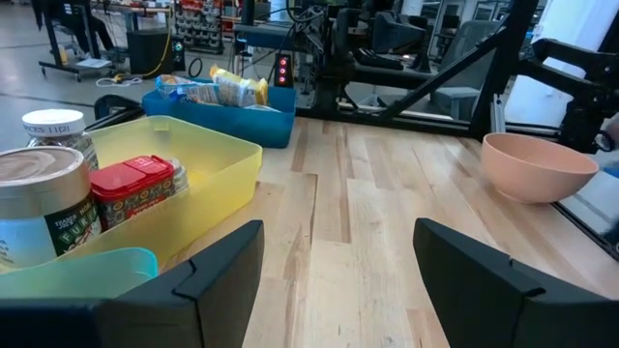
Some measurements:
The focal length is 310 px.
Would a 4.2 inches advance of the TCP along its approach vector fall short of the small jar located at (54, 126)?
Yes
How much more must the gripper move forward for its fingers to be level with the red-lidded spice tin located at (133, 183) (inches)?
5.3 inches
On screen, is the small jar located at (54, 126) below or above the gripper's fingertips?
Above
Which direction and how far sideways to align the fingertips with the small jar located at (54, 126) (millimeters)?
Left by 241 millimeters
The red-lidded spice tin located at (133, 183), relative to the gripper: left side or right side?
Left
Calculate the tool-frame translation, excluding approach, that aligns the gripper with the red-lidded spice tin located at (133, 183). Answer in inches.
Left by 6.0 inches, down by 1.4 inches
